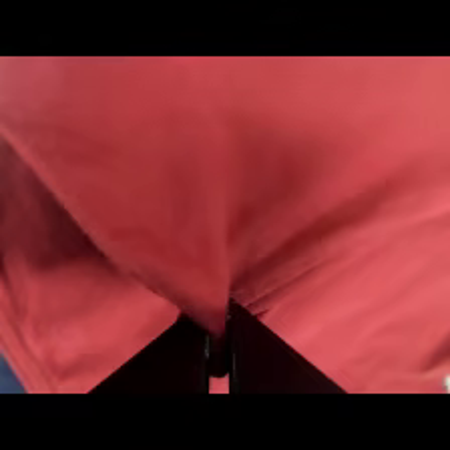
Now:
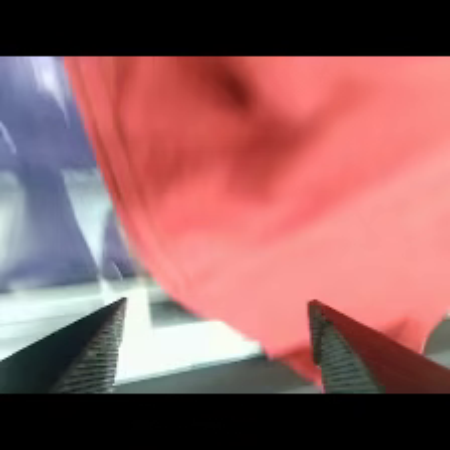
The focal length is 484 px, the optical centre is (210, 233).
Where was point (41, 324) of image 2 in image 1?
out of view
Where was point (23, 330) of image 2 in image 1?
out of view
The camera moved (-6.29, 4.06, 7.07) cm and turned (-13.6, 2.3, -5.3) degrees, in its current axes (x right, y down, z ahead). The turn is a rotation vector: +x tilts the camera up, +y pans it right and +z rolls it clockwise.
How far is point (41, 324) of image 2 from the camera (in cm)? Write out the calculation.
Same point in image 1: out of view, so can't triangulate
Estimated depth ≈ 24.2 cm
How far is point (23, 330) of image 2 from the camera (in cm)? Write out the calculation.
Same point in image 1: out of view, so can't triangulate
Estimated depth ≈ 24.0 cm
